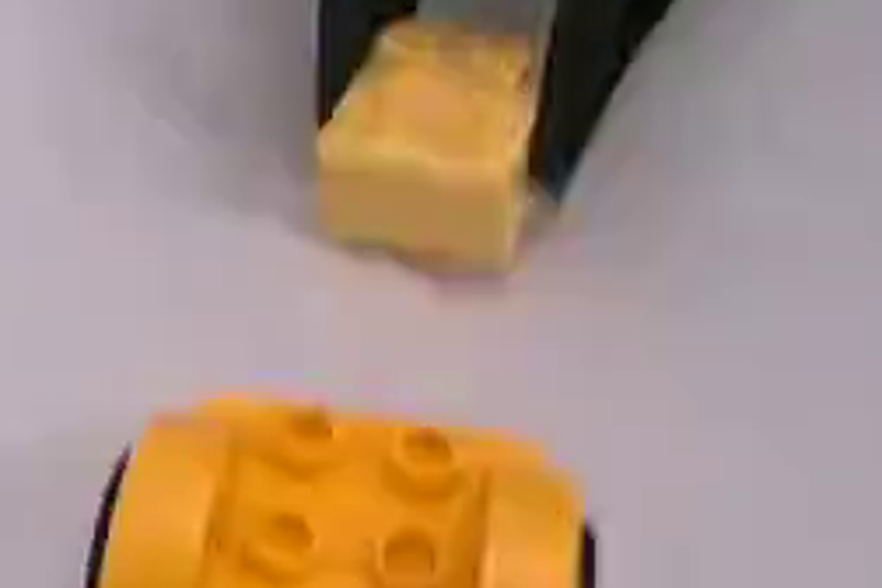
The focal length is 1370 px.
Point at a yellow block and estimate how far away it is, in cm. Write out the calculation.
Location: (418, 155)
Edges: (415, 256), (437, 26)
Span in pixels = √((437 - 415)² + (256 - 26)²) = 231 px
Physical span ≈ 3.9 cm
Distance from the camera = focal length × physical span / span in pixels = 1370 × 3.9 / 231 = 23.1 cm
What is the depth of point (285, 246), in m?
0.232
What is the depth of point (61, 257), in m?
0.227
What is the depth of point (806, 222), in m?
0.247
